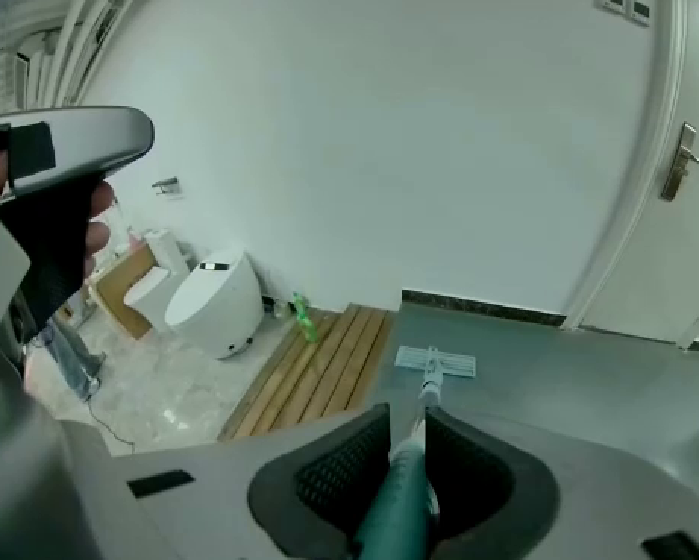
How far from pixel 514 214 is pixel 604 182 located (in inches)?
17.32

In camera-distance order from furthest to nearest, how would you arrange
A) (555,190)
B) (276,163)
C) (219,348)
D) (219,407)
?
(219,348) → (219,407) → (276,163) → (555,190)

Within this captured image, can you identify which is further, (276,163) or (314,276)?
(314,276)

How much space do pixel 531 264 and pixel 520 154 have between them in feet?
1.830

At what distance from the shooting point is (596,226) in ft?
2.165

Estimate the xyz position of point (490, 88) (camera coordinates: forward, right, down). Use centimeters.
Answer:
(62.2, 48.8, -74.7)

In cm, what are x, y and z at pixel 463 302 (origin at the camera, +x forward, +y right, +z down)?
(124.2, 67.1, 13.4)

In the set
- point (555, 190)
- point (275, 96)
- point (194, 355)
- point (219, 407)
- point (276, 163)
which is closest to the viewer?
point (555, 190)

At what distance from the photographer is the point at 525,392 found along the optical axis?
811mm

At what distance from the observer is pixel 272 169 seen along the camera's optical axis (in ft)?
4.150

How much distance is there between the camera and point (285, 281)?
1.842 metres

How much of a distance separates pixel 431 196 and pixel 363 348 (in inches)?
36.72

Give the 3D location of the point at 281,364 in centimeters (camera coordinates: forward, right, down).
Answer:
(146.3, -45.9, 54.5)

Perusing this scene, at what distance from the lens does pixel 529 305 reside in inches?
41.61

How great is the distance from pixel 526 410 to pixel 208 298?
1.923 metres

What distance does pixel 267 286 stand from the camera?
199.2cm

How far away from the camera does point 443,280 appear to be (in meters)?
1.227

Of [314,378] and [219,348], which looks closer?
[314,378]

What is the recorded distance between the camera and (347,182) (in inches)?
44.41

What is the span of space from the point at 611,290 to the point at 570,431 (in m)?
0.815

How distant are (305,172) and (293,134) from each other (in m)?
0.204

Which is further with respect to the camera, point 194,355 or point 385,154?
point 194,355

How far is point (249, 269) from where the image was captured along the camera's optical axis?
1816 millimetres
